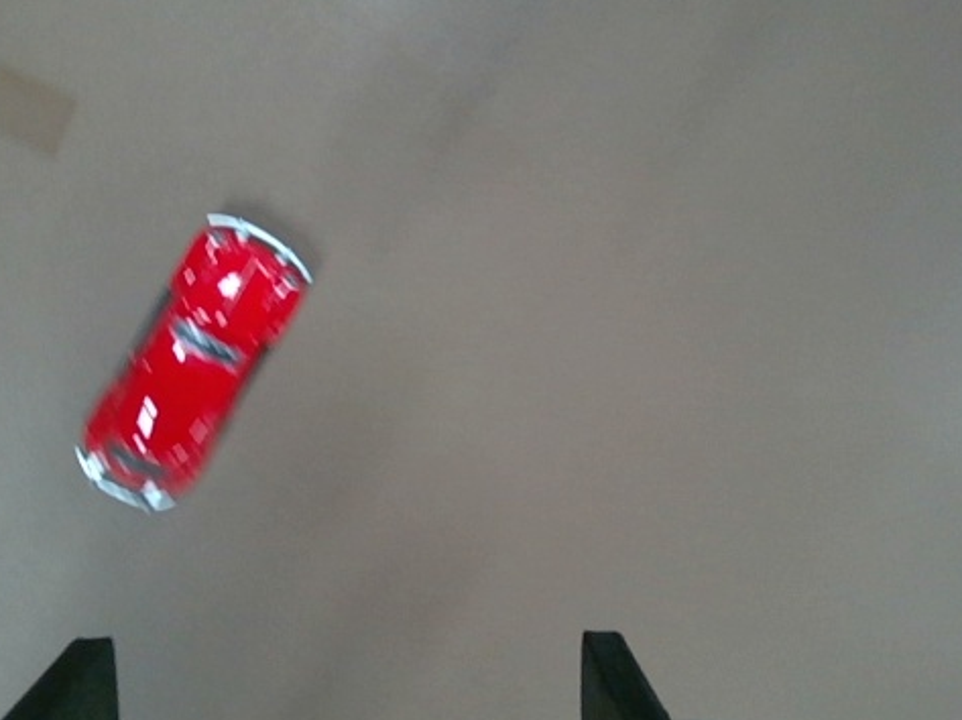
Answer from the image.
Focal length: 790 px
The lateral shift required before the jaws line up with the red beetle toy at [194, 363] is 0.065 m to the left.
In the wrist view, the vertical jog that puts the tool tip in line with the red beetle toy at [194, 363] is 0.048 m up.
Measured along the approach axis, the fingertips are short of the red beetle toy at [194, 363] by 0.125 m.
